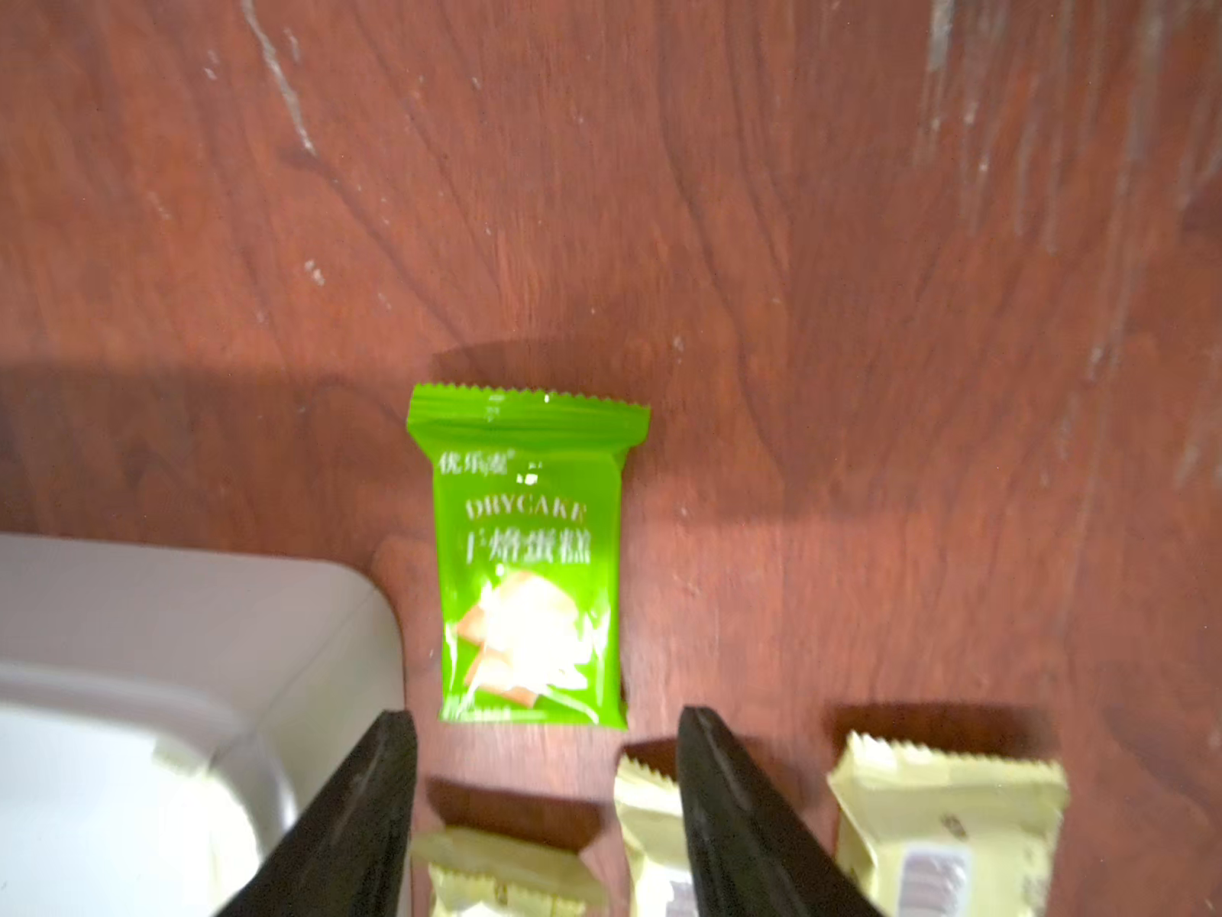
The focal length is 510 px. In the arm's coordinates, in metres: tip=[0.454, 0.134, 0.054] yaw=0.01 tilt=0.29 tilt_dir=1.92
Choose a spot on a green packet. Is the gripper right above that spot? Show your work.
Green packet: pixel (528, 555)
Spot straight below the gripper: (570, 657)
Gap right in the picture ≈ -0.010 m
Gap up in the picture ≈ 0.024 m
Picture right, in the arm's axes = (cos(yaw), sin(yaw)) = (cos(0.01), sin(0.01)) = (1.000, 0.010)
Picture up, in the arm's axes = (-sin(yaw), cos(yaw)) = (-0.010, 1.000)
Move = gap right * picture right + gap up * picture up = -0.010 * (1.000, 0.010) + 0.024 * (-0.010, 1.000) = (-0.010, 0.024) m
New position = tip + move = (0.454, 0.134) + (-0.010, 0.024) = (0.444, 0.158) m
Distance to move = sqrt((-0.010)^2 + 0.024^2) = 0.026 m
Lined up (within 0.02 m)? 0.026 >= 0.02, so no
